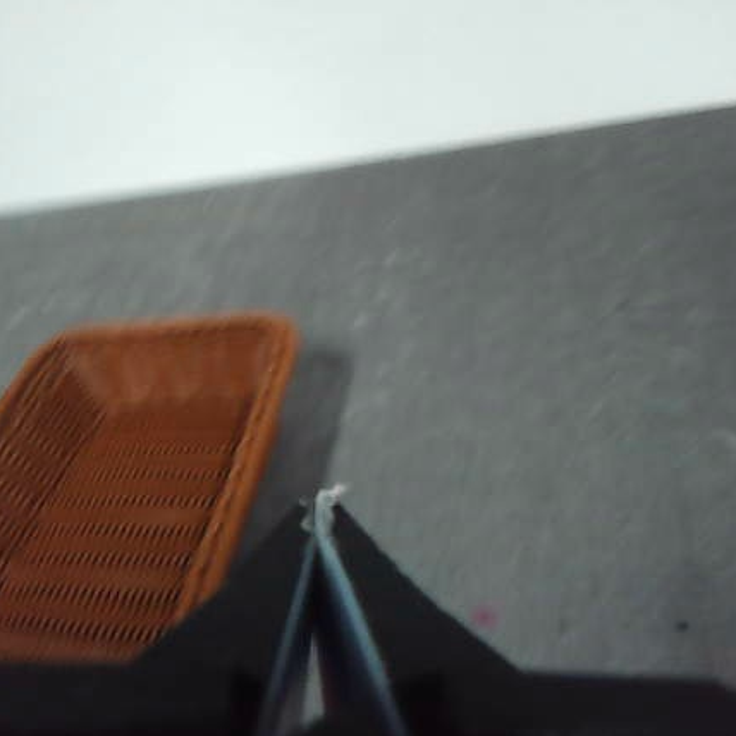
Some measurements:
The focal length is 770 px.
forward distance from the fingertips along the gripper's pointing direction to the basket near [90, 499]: 315 mm
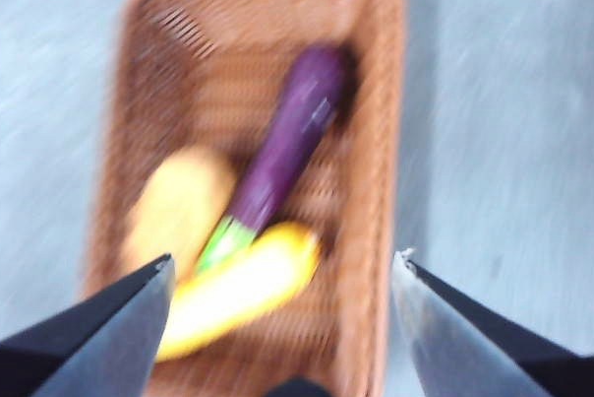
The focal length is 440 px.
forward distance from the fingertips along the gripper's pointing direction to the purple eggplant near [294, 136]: 147 mm
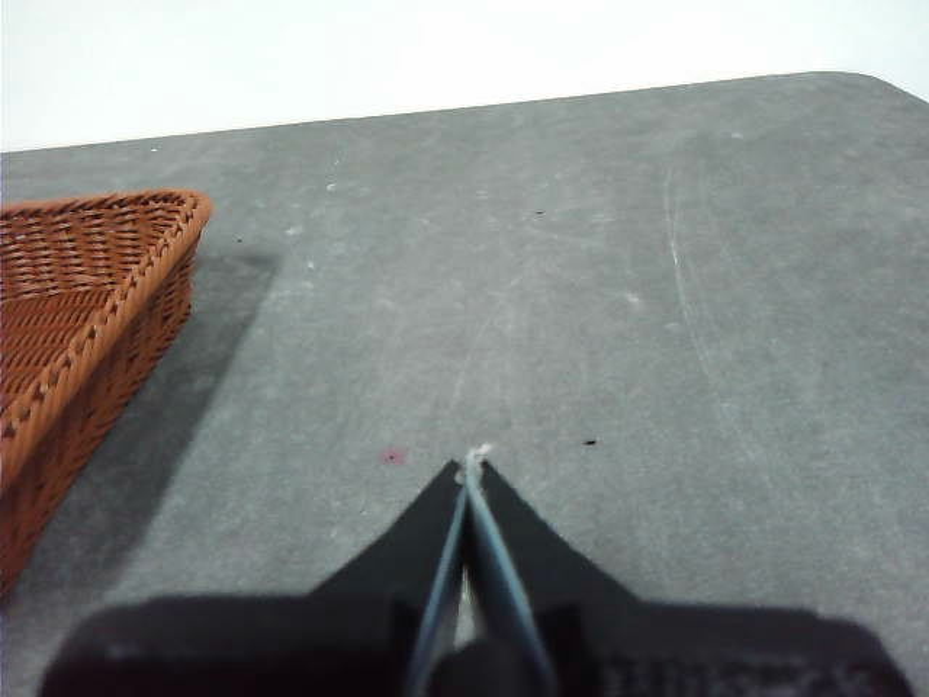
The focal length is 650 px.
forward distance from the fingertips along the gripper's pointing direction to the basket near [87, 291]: 289 mm
